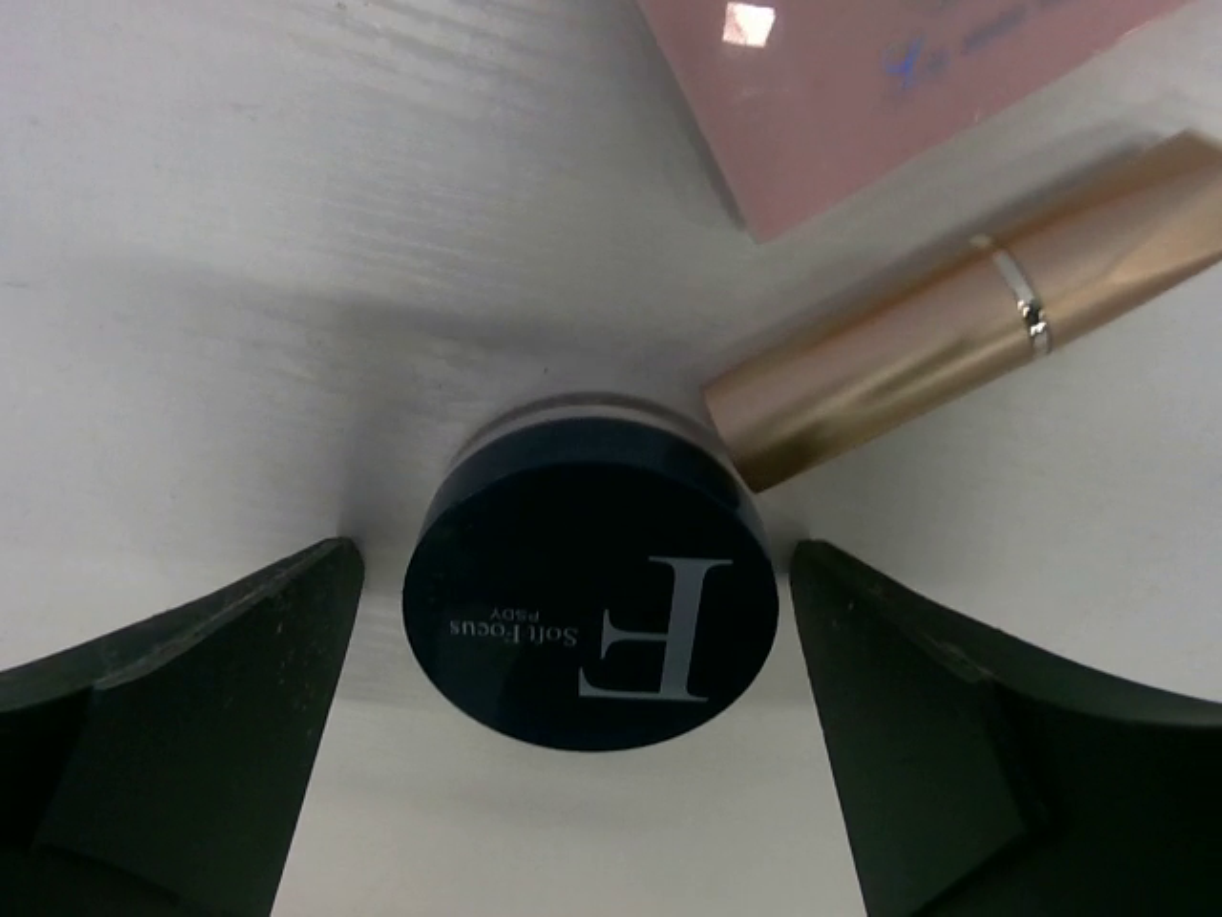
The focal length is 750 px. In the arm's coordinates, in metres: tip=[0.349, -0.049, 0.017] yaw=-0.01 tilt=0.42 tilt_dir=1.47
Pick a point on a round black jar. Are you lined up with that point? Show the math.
Round black jar: pixel (594, 602)
Where the gripper would land: (575, 555)
Offset right in the picture ≈ 0.003 m
Offset up in the picture ≈ 0.007 m (measured parallel to the ground, though from here the point appears below the landing spot)
Picture right, in the arm's axes = (cos(yaw), sin(yaw)) = (cos(-0.01), sin(-0.01)) = (1.000, -0.010)
Picture up, in the arm's axes = (-sin(yaw), cos(yaw)) = (0.010, 1.000)
Move = offset right · picture right + offset up · picture up = 0.003 · (1.000, -0.010) + 0.007 · (0.010, 1.000) = (0.003, 0.007) m
New position = tip + move = (0.349, -0.049) + (0.003, 0.007) = (0.352, -0.042) m
Length of the move = √(0.003² + 0.007²) = 0.008 m
Lined up (within 0.02 m)? 0.008 < 0.02, so yes
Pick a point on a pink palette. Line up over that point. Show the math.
Pink palette: pixel (879, 98)
Where the gripper would land: (575, 555)
Offset right in the picture ≈ 0.044 m
Offset up in the picture ≈ 0.082 m
Picture right, in the arm's axes = (cos(yaw), sin(yaw)) = (cos(-0.01), sin(-0.01)) = (1.000, -0.010)
Picture up, in the arm's axes = (-sin(yaw), cos(yaw)) = (0.010, 1.000)
Move = offset right · picture right + offset up · picture up = 0.044 · (1.000, -0.010) + 0.082 · (0.010, 1.000) = (0.045, 0.082) m
New position = tip + move = (0.349, -0.049) + (0.045, 0.082) = (0.394, 0.033) m
Length of the move = √(0.045² + 0.082²) = 0.094 m
Lined up before moving (within 0.02 m)? 0.094 ≥ 0.02, so no
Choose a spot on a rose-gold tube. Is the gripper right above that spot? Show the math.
Rose-gold tube: pixel (955, 335)
Where the gripper would land: (575, 555)
Offset right in the picture ≈ 0.056 m
Offset up in the picture ≈ 0.051 m
Picture right, in the arm's axes = (cos(yaw), sin(yaw)) = (cos(-0.01), sin(-0.01)) = (1.000, -0.010)
Picture up, in the arm's axes = (-sin(yaw), cos(yaw)) = (0.010, 1.000)
Move = offset right · picture right + offset up · picture up = 0.056 · (1.000, -0.010) + 0.051 · (0.010, 1.000) = (0.057, 0.050) m
New position = tip + move = (0.349, -0.049) + (0.057, 0.050) = (0.406, 0.001) m
Length of the move = √(0.057² + 0.050²) = 0.076 m
Lined up (within 0.02 m)? 0.076 ≥ 0.02, so no
